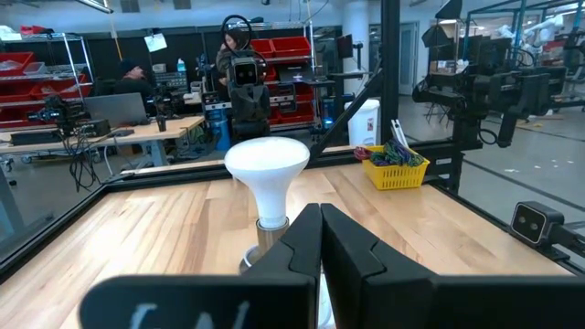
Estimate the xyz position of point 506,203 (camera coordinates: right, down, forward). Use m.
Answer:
(1.635, 0.279, 2.261)

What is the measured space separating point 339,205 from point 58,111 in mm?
2121

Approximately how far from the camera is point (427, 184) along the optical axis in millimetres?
627

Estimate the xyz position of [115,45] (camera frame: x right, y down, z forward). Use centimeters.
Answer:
(-264.2, -179.6, 431.5)

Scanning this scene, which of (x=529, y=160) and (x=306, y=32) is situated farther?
(x=306, y=32)

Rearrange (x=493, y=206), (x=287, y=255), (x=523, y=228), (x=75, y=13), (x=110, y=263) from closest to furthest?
1. (x=287, y=255)
2. (x=523, y=228)
3. (x=110, y=263)
4. (x=493, y=206)
5. (x=75, y=13)

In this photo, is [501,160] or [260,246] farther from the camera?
[501,160]

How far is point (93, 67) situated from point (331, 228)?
5.351 metres

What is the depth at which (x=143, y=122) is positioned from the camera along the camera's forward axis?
2220 mm

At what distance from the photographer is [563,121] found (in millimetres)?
4619

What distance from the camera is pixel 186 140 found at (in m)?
2.069

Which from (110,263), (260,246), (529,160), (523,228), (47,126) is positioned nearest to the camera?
(260,246)

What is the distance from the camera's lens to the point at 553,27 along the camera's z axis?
3539 mm

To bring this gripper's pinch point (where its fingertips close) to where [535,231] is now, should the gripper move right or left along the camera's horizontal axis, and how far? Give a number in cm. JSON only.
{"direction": "right", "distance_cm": 30.8}

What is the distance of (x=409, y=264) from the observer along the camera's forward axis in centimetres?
6.2

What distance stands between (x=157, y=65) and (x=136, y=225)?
4563mm

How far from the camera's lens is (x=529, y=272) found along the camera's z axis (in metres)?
0.354

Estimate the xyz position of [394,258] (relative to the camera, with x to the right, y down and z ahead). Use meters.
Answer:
(0.022, 0.020, 0.065)

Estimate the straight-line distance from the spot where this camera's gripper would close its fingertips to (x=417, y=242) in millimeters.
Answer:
373

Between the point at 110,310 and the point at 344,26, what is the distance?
5.181 meters

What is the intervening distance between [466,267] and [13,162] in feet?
19.127

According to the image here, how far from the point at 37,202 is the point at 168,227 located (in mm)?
3404

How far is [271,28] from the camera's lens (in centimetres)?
441.2

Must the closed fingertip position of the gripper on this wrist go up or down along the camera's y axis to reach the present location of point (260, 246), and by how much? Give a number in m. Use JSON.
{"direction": "down", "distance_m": 0.077}

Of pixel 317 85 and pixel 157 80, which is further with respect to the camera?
pixel 157 80

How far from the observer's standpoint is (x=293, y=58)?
12.678 feet

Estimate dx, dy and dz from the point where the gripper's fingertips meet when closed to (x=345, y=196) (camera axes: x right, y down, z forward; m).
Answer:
(0.091, 0.040, 0.492)
